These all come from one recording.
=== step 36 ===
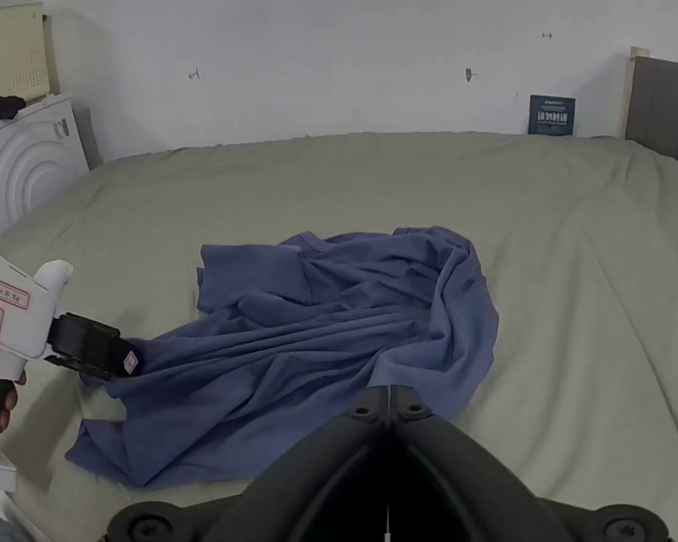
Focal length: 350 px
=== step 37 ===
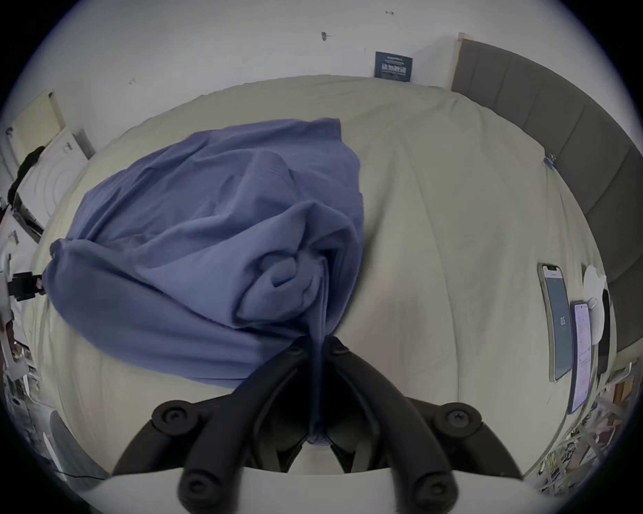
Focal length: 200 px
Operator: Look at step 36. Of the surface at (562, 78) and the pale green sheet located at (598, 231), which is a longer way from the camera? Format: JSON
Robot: {"estimate": "surface at (562, 78)"}
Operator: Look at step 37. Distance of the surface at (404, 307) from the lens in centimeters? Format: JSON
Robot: {"estimate_cm": 13.3}
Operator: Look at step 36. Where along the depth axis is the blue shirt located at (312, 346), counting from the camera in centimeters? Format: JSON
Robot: {"estimate_cm": 33.2}
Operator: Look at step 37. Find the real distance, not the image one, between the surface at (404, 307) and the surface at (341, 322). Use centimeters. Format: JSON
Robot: {"estimate_cm": 4.8}
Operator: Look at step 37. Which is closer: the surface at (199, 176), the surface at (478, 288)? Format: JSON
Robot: {"estimate": "surface at (478, 288)"}
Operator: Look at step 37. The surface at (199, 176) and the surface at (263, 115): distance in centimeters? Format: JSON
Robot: {"estimate_cm": 20.3}
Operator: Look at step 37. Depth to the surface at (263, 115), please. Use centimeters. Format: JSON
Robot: {"estimate_cm": 29.9}
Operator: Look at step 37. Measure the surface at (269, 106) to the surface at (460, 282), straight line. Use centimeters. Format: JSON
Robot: {"estimate_cm": 44.9}
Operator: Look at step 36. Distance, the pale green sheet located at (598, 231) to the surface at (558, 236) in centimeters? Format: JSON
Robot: {"estimate_cm": 7.9}
